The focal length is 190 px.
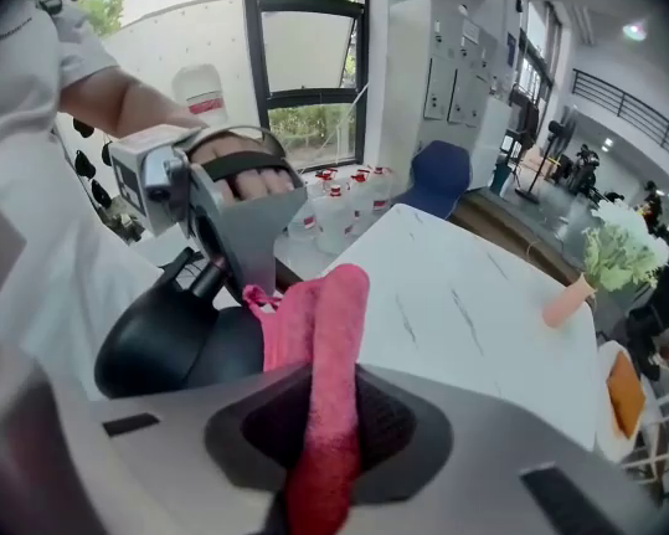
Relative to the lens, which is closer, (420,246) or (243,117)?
(420,246)

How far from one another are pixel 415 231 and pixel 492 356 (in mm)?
334

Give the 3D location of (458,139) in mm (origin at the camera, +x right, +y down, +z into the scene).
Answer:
(1099, -1129, 1284)

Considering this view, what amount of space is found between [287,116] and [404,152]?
110.0 cm

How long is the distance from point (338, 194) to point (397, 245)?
2.947 feet

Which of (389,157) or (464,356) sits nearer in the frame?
(464,356)

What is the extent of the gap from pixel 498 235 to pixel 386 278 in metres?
1.97

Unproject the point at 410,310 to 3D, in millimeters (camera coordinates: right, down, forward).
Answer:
(134, 77, 315)

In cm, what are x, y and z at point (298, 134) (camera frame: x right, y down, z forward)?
(-35.0, -130.6, 159.2)

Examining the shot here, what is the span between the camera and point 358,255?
0.41 m

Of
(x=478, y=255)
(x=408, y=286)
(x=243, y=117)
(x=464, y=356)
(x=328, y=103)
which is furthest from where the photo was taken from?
(x=328, y=103)

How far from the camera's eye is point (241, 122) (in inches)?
43.90

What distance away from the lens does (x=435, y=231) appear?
463mm

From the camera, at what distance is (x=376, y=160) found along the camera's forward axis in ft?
5.40

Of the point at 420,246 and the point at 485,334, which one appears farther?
the point at 420,246

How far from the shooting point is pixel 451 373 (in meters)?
0.24

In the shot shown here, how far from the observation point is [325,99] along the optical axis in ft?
4.35

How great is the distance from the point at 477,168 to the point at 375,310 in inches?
90.20

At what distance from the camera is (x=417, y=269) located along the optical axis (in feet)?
1.23

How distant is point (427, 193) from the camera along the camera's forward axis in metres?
1.31

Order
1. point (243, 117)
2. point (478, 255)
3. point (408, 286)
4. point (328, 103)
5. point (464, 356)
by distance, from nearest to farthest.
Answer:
1. point (464, 356)
2. point (408, 286)
3. point (478, 255)
4. point (243, 117)
5. point (328, 103)

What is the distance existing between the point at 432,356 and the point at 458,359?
0.05 meters

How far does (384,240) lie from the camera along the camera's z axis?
0.44 m
